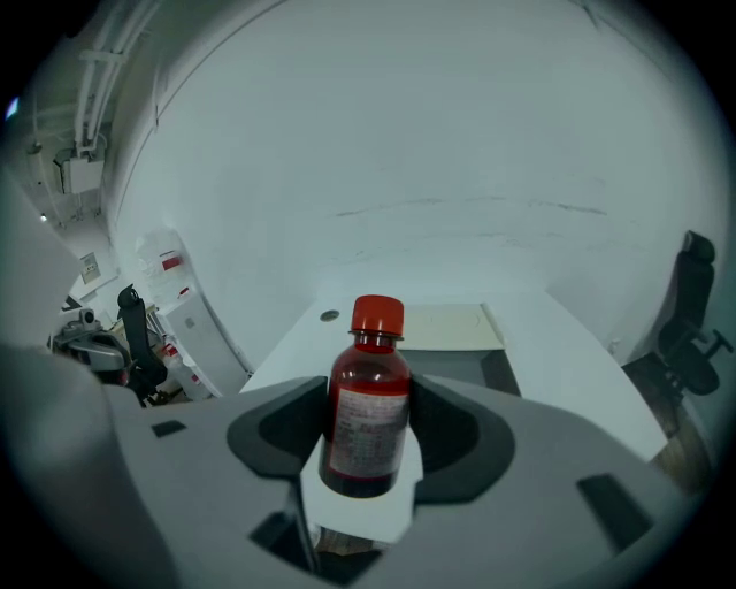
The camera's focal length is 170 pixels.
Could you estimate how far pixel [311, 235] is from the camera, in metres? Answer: Its depth is about 0.53 metres.
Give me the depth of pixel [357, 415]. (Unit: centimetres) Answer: Roughly 7 centimetres from the viewpoint.
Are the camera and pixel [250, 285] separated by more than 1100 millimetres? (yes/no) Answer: no
